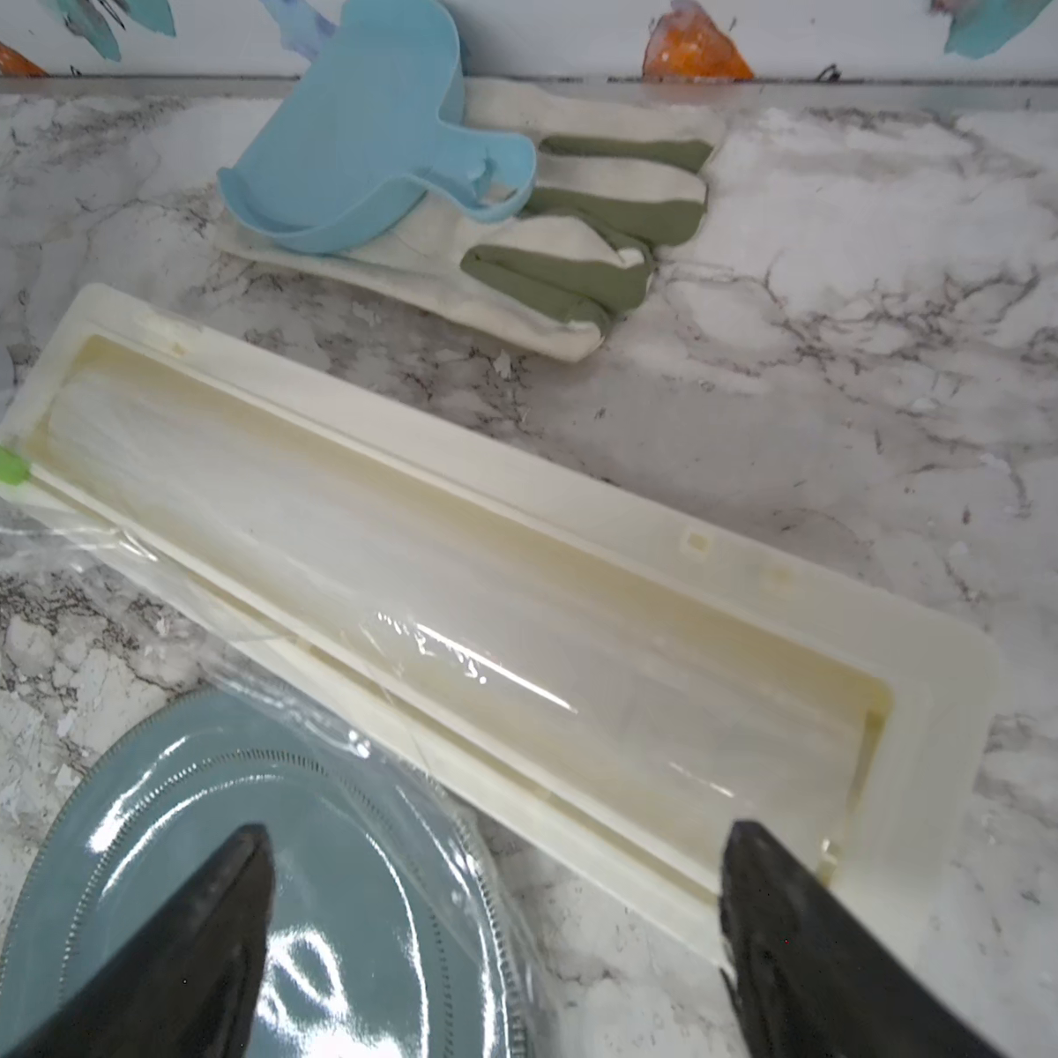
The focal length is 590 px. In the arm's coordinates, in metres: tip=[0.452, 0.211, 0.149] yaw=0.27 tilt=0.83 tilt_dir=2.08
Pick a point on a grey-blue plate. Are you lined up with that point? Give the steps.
Grey-blue plate: at (385, 949)
Going straight down, the gripper lands at: (545, 820)
Gap right in the image: about -0.074 m
Gap up in the image: about -0.050 m
Image right, in the arm's axes = (cos(yaw), sin(yaw)) = (cos(0.27), sin(0.27)) = (0.964, 0.267)
Image up, in the arm's axes = (-sin(yaw), cos(yaw)) = (-0.267, 0.964)
Move = gap right * image right + gap up * image up = -0.074 * (0.964, 0.267) + (-0.050) * (-0.267, 0.964) = (-0.058, -0.068) m
Target = tip + move = (0.452, 0.211) + (-0.058, -0.068) = (0.394, 0.143) m
Distance to move = sqrt((-0.058)^2 + (-0.068)^2) = 0.089 m
Lined up (within 0.02 m)? 0.089 >= 0.02, so no
